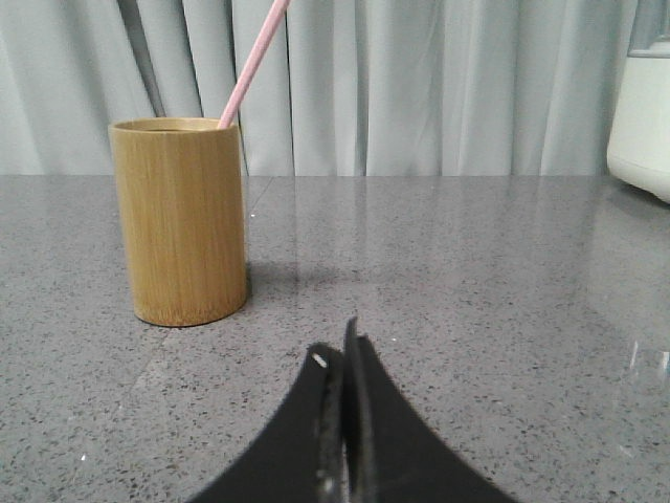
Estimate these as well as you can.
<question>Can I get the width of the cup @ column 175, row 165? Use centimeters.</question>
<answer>7.9 centimeters</answer>
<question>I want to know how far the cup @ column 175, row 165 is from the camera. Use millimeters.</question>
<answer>313 millimeters</answer>
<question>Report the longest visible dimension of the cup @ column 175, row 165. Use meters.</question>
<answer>0.149 meters</answer>
